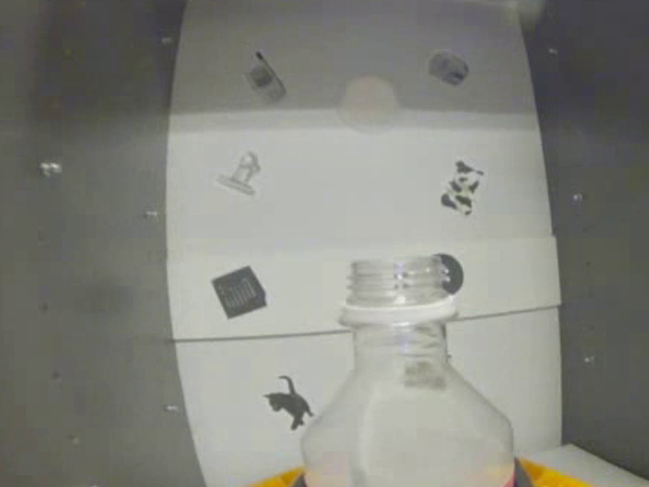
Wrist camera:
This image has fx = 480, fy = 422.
Can you see whether pixel 487,316 or pixel 11,283 is farther from the camera?
pixel 487,316
What's farther from the viewpoint: pixel 40,111 or pixel 104,255?
pixel 104,255
Depth reading at pixel 464,39 in millimeters?
around 467 millimetres
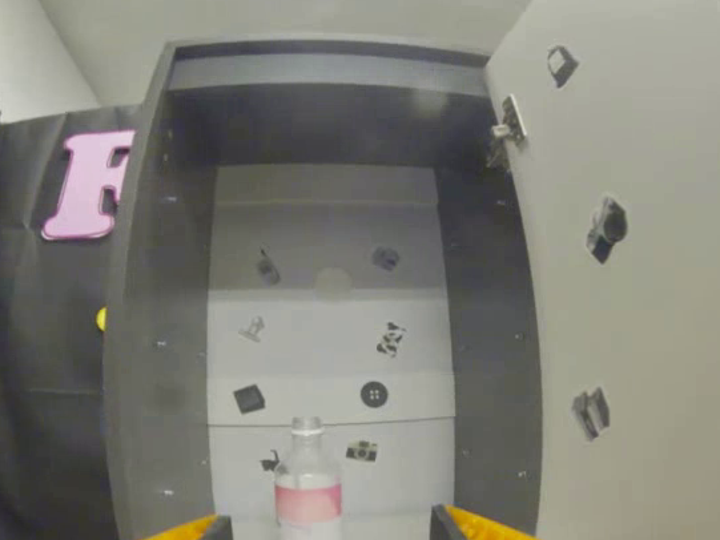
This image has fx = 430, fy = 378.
Can you see whether pixel 566,57 or pixel 628,427 is farther from the camera?
pixel 566,57
What's farther from the viewpoint: pixel 465,105 or pixel 417,287?
pixel 417,287
Depth reading at pixel 143,438 in millimeters?
around 311 millimetres
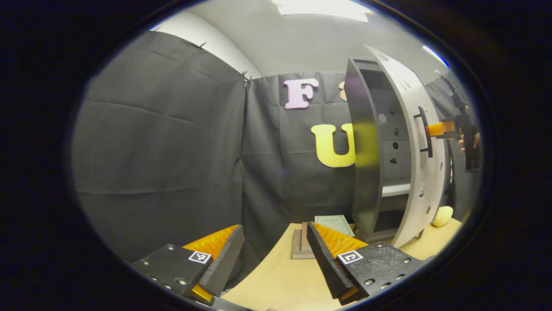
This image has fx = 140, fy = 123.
Can you see whether pixel 205,89 or pixel 350,89 is farther from the camera?
pixel 205,89
Depth reading at pixel 225,150 in millimeters?
around 886 millimetres
